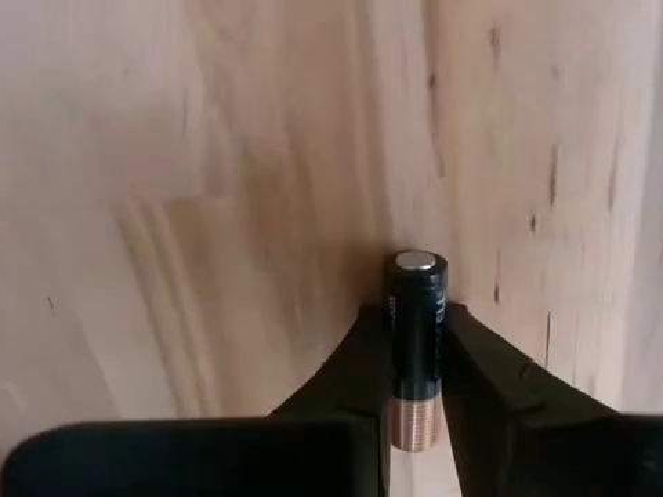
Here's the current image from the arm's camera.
Question: Can you tell how far the point at [652, 159] is from the camera? In cm, please. Digits only.
Answer: 8.5

Question: Can you tell how far the single battery located at [415, 344] is from the camera? In cm, please. Digits only.
Answer: 9.2

Question: Can you tell how far the point at [427, 124] is from the camera? In cm, please. Digits only.
Answer: 8.6

Question: Can you tell how far the point at [560, 127] is from the camera? In cm, please. Digits only.
Answer: 8.4

Question: Can you tell how far the point at [627, 200] is from the camera? In cm, please. Digits only.
Answer: 8.8

Question: Can you tell how far the point at [270, 262] is from the camera? In cm, please. Digits only.
Answer: 10.0

Question: Judging from the image, how far is the point at [652, 159] from the single battery located at [415, 344]? In cm, please. Digits only.
Answer: 6.2

Question: For this image, determine the depth of the point at [427, 340]. In cm, please. Digits only.
Answer: 9.2

